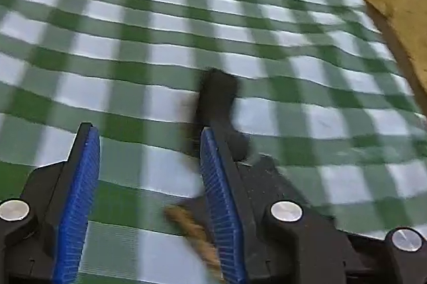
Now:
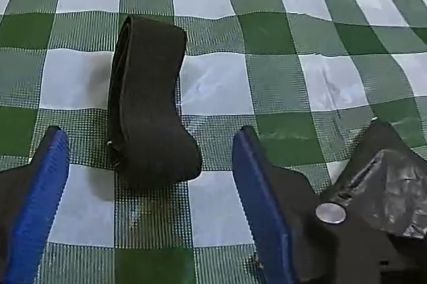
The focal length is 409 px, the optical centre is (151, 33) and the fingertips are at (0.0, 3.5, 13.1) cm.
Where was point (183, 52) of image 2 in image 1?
[233, 95]
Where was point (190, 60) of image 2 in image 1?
[236, 100]
